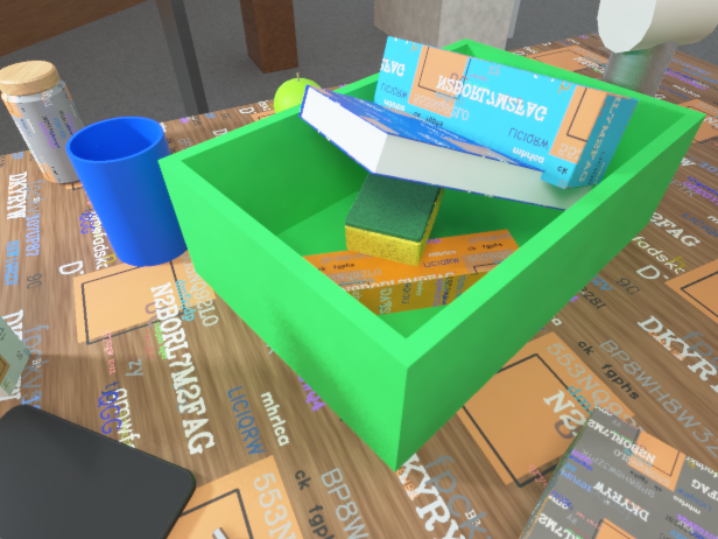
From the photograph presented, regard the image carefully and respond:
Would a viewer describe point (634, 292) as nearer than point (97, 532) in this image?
No

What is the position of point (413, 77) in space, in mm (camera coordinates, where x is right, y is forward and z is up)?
(48, 429, 171)

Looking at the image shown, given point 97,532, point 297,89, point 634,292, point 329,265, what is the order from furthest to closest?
1. point 297,89
2. point 634,292
3. point 329,265
4. point 97,532

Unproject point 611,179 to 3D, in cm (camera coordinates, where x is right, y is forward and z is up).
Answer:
(18.2, 34.7, 6.5)

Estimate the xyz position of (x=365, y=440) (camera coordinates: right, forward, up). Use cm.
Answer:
(0.4, 32.8, -11.7)

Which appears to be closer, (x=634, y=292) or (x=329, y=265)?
(x=329, y=265)

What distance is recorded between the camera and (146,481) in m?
0.303

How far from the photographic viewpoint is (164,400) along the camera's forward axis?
13.94 inches

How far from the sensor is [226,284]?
1.292 ft

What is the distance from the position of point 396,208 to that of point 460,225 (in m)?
0.127

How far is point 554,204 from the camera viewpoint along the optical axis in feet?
1.263

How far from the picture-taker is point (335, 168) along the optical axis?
1.625 ft

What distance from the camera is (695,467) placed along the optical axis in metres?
0.245

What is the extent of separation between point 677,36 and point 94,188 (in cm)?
56.5

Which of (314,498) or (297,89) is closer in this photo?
(314,498)

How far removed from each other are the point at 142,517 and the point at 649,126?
1.679 ft

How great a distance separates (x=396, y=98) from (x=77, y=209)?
0.363m

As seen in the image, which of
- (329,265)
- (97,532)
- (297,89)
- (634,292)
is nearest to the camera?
(97,532)

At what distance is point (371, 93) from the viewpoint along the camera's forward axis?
0.476 meters

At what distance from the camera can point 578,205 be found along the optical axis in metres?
0.325

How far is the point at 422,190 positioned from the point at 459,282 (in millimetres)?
83

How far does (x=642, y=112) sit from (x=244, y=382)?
42.4 cm

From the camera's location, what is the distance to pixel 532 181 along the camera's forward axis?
1.186 feet
